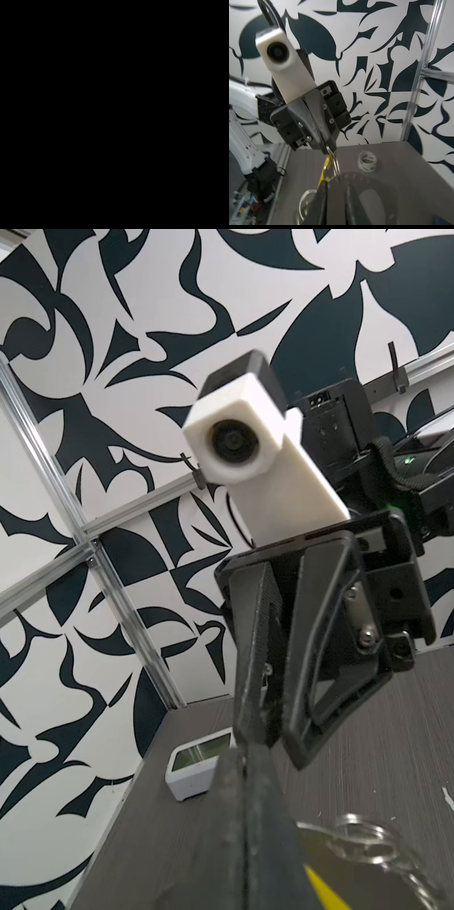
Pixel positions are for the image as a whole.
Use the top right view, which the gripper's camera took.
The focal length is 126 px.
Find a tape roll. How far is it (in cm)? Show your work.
Pixel: (367, 161)
Edges: (366, 172), (368, 151)
Apparent size = √((368 - 366)² + (172 - 151)²) = 21 px
Real size ≈ 9.9 cm
Distance = focal length · real size / apparent size = 126 · 9.9 / 21 = 59.4 cm
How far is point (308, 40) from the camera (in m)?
0.581
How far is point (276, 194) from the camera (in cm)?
48.3
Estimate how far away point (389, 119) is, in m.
0.810
